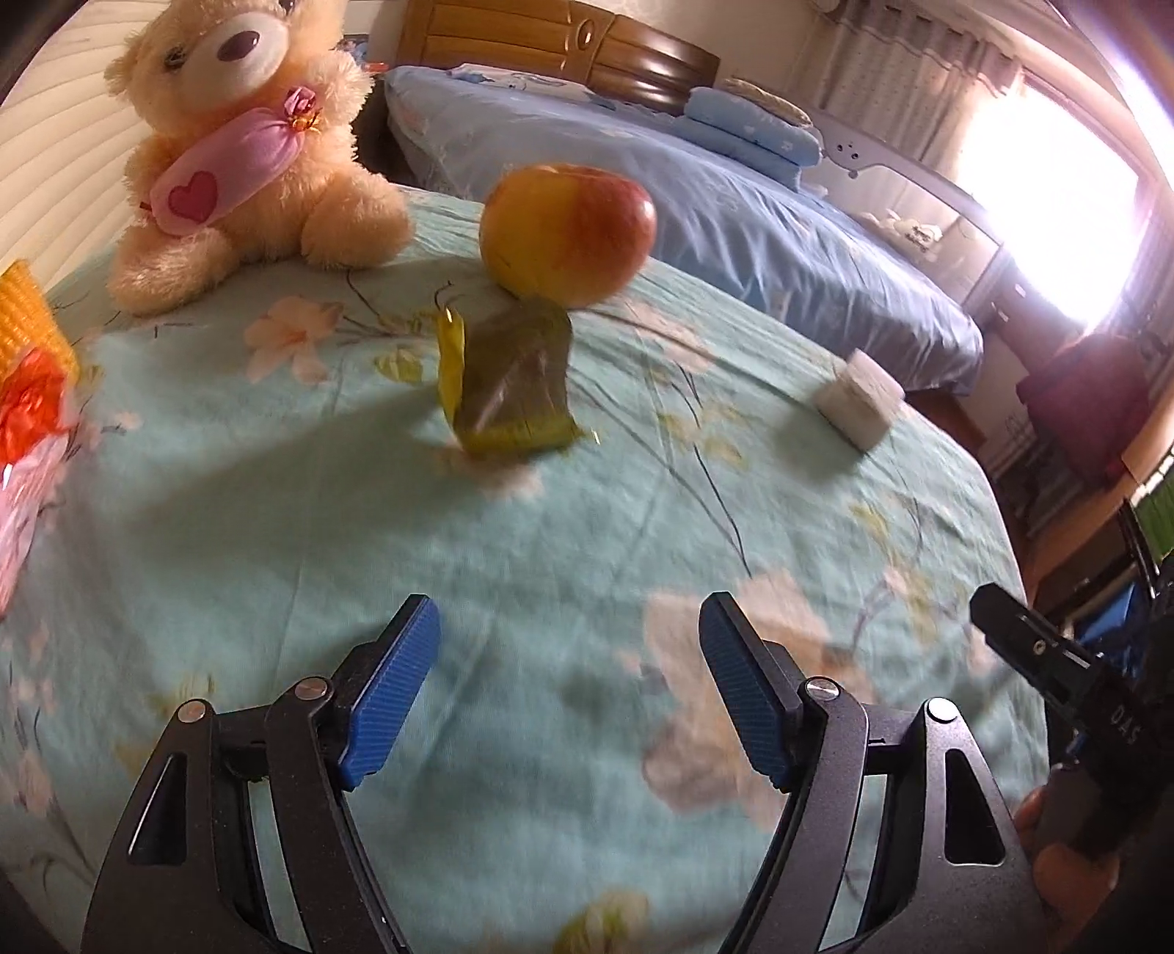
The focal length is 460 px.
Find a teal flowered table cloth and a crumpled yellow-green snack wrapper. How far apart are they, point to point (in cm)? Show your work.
Teal flowered table cloth: at (367, 530), depth ≈ 13.1 cm
Crumpled yellow-green snack wrapper: at (512, 384), depth ≈ 12.7 cm
Gap across the image ≈ 6.3 cm
Depth gap = 13.1 - 12.7 = 0.4 cm
Total distance = √(gap across the image² + depth gap²) = √(6.3² + 0.4²) = 6.3 cm
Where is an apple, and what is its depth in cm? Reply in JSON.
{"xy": [566, 232], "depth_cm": 18.8}
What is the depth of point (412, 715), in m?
0.102
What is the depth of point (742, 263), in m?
0.388
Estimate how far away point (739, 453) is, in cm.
20.3
